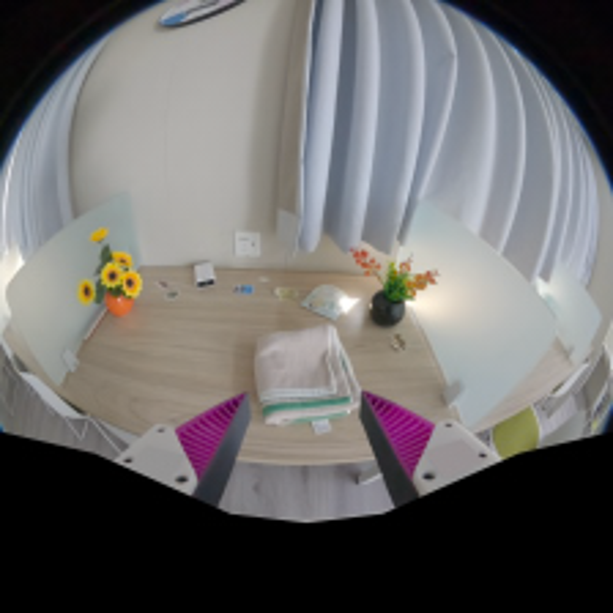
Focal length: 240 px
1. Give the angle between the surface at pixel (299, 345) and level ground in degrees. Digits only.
21
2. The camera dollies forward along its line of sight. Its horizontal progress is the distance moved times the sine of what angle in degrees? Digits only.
50
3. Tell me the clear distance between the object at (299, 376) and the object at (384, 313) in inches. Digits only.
6.8
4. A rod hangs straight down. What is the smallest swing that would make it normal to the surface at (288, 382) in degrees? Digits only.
7
